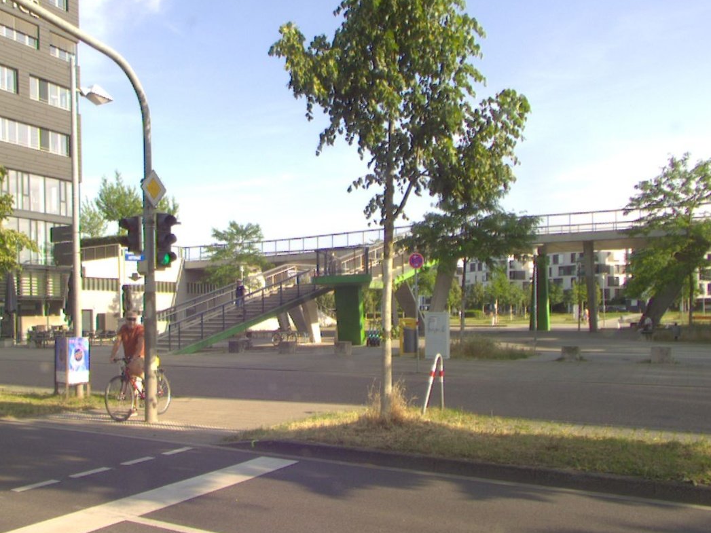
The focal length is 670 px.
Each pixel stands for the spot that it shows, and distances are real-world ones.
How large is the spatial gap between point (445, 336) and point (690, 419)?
36.5 ft

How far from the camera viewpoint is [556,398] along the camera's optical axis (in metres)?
14.1

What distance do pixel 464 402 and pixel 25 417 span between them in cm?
821

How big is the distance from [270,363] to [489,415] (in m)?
11.2

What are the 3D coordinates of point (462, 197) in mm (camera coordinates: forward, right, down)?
(8541, 1269, -789)

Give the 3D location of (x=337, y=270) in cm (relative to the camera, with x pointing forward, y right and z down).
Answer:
(3452, -102, 22)

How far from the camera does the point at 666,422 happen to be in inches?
455

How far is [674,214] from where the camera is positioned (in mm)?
38294

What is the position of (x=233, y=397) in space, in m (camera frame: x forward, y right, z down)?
(14.31, -2.69, 2.77)

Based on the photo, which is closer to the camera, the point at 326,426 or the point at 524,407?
the point at 326,426

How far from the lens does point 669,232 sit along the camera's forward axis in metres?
42.2

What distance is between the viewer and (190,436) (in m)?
8.79

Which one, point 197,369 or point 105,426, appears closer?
point 105,426

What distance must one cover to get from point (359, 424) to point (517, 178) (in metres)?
3.77

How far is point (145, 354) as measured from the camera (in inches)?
420

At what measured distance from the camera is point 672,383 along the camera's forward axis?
53.4 ft

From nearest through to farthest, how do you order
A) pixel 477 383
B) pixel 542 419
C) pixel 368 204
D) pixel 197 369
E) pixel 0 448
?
1. pixel 0 448
2. pixel 368 204
3. pixel 542 419
4. pixel 477 383
5. pixel 197 369

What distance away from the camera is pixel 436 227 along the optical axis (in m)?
24.6

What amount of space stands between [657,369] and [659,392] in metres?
4.55

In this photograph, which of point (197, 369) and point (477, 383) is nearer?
point (477, 383)

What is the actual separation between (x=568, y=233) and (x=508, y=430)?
3662 cm

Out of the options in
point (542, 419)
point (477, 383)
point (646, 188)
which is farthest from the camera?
point (646, 188)

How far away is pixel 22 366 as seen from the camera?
22104 mm
